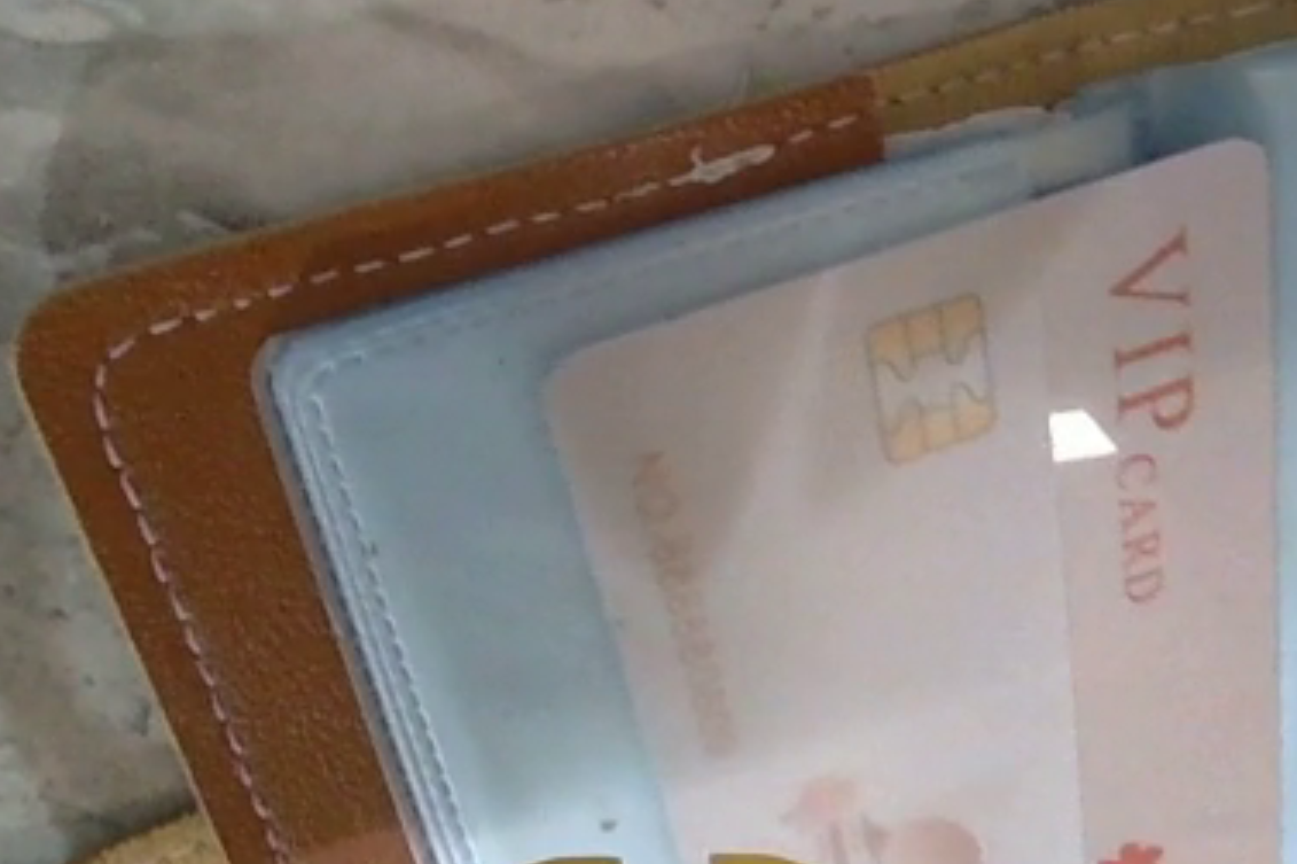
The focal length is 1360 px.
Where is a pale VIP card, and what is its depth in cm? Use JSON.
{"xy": [923, 504], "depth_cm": 10.0}
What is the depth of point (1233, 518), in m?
0.108
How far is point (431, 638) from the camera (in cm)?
9.4
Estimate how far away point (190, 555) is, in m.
0.090
